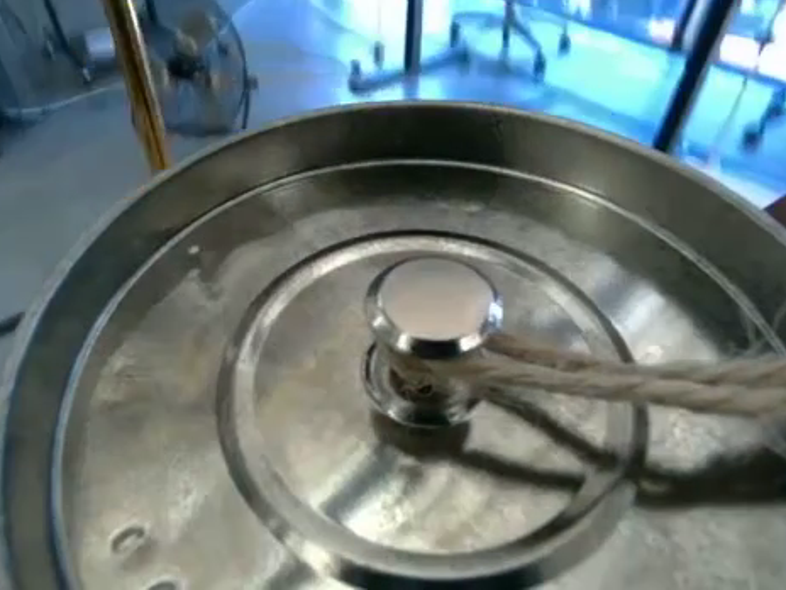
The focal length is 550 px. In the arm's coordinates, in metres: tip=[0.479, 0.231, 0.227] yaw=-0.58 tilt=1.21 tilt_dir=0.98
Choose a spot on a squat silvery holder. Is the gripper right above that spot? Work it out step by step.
Squat silvery holder: pixel (410, 348)
Where the gripper would land: (396, 385)
Error right in the image ≈ -0.001 m
Error up in the image ≈ -0.006 m (measured parallel to the ground, though from here the point appears above the landing spot)
Image right, in the arm's axes = (cos(yaw), sin(yaw)) = (cos(-0.58), sin(-0.58)) = (0.836, -0.548)
Image up, in the arm's axes = (-sin(yaw), cos(yaw)) = (0.548, 0.836)
Move = error right · image right + error up · image up = -0.001 · (0.836, -0.548) + (-0.006) · (0.548, 0.836) = (-0.004, -0.004) m
Target = tip + move = (0.479, 0.231) + (-0.004, -0.004) = (0.475, 0.227) m
Length of the move = √((-0.004)² + (-0.004)²) = 0.006 m
Lined up (within 0.02 m)? 0.006 < 0.02, so yes
